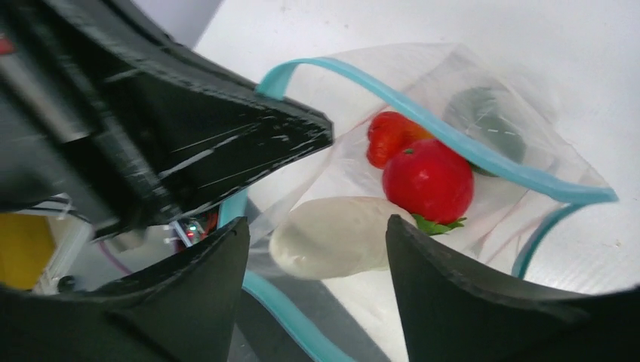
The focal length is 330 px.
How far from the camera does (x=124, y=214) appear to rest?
129mm

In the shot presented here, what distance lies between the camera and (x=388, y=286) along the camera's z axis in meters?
0.341

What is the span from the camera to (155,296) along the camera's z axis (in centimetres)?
6.4

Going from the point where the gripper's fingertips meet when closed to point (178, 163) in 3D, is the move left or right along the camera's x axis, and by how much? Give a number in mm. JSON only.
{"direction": "left", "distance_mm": 57}

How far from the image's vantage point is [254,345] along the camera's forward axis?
0.416 metres

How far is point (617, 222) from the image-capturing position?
0.254 meters

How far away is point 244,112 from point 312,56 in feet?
1.167

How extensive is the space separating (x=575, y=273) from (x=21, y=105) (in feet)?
1.180

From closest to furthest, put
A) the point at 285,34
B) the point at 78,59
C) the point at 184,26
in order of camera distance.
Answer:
the point at 78,59
the point at 285,34
the point at 184,26

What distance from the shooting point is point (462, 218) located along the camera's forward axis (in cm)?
30.6

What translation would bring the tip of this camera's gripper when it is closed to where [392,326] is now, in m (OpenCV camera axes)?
(0.082, 0.132, 0.181)

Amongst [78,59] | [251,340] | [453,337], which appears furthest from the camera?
[251,340]

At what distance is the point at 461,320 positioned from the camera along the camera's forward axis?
70 mm

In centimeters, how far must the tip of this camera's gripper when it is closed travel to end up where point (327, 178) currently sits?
26.0

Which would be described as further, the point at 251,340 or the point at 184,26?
the point at 184,26

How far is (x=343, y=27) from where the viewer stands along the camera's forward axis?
0.440 metres

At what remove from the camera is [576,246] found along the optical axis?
0.264 meters

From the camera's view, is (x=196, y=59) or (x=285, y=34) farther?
(x=285, y=34)

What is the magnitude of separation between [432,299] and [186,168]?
11.1 cm

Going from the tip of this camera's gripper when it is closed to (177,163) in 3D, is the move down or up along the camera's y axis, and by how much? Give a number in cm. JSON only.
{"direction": "up", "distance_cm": 2.5}

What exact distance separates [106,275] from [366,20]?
0.656 m

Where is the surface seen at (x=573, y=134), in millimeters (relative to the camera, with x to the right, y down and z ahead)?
(229, -41, 280)

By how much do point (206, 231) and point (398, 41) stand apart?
37.6 cm

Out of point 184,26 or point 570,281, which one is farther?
point 184,26

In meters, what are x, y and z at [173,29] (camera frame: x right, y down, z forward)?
(-0.268, -0.289, 0.622)

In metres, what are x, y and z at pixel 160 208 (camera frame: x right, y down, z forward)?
(-0.065, 0.012, 0.138)
